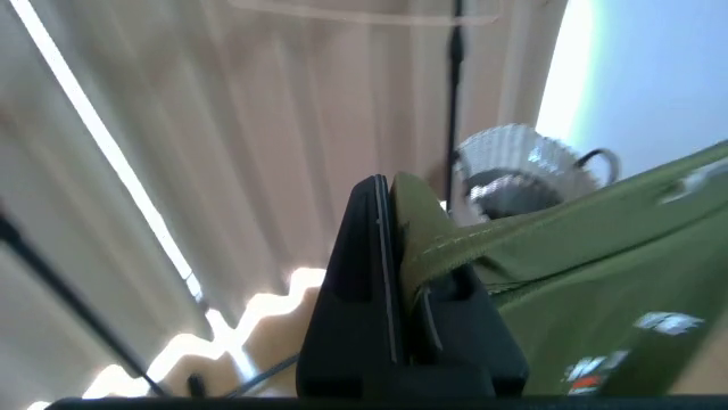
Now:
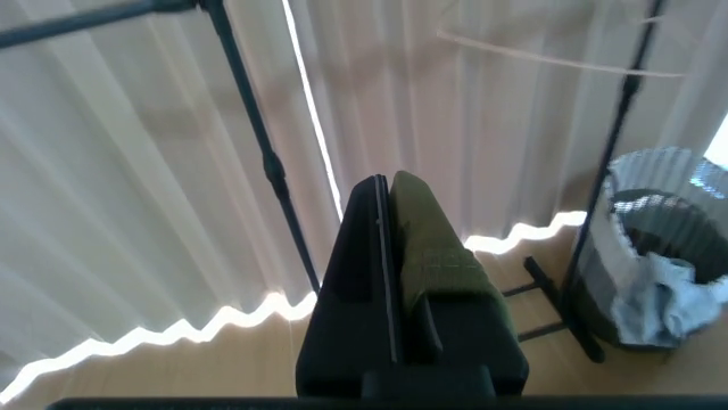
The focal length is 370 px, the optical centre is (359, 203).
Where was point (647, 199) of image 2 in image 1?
[499, 180]
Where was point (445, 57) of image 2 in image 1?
[261, 43]
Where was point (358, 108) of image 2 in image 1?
[163, 113]
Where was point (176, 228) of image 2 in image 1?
out of view
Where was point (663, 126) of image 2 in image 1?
[499, 111]
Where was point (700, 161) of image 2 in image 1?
[534, 135]
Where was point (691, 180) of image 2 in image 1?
[529, 155]
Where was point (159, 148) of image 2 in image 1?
out of view
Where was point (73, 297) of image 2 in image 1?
out of view
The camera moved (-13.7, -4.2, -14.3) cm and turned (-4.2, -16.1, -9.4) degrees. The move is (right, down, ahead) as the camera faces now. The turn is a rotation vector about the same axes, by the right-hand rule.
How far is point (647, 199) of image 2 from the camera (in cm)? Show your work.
In image 1: (499, 180)
Lens distortion: small
With the camera's turn undone = (499, 180) rotated by (4.2, 16.1, 9.4) degrees = (642, 183)
Disparity in y = 183 − 199 = -16 px
Pixels from centre = 183 − 203 = -20 px
Depth = (focal length × move down − pixels from centre × move ahead) ÷ disparity = (370 × (-4.2) − (-20) × (-14.3)) ÷ (-16) = (-1554 − 286) ÷ (-16) = -1840 ÷ (-16) = 115.0 cm
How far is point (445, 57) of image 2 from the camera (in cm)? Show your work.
In image 1: (261, 43)
Lens distortion: small
With the camera's turn undone = (261, 43) rotated by (4.2, 16.1, 9.4) degrees = (395, 8)
Disparity in x = 395 − 445 = -50 px
Pixels from centre = 395 − 359 = 36 px
Depth = (focal length × move right − pixels from centre × move ahead) ÷ disparity = (370 × (-13.7) − 36 × (-14.3)) ÷ (-50) = (-5069 − (-514.8)) ÷ (-50) = -4554.2 ÷ (-50) = 91.1 cm
